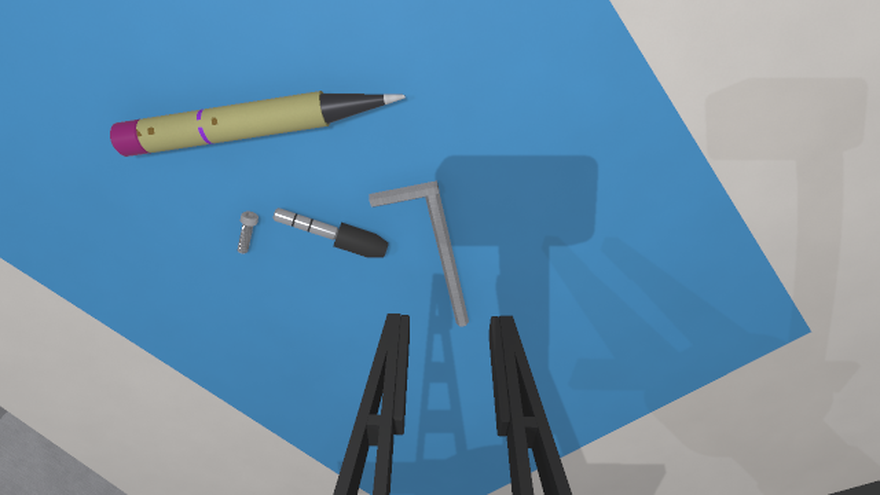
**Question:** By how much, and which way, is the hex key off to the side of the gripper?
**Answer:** 0.3 cm left

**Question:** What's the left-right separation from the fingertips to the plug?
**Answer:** 4.8 cm left

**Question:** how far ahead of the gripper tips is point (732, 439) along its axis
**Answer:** 8.0 cm

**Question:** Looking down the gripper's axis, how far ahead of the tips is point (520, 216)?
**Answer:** 10.8 cm

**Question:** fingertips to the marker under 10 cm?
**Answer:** No

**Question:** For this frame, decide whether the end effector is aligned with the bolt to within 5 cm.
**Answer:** No

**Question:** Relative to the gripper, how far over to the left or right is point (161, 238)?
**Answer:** 13.9 cm left

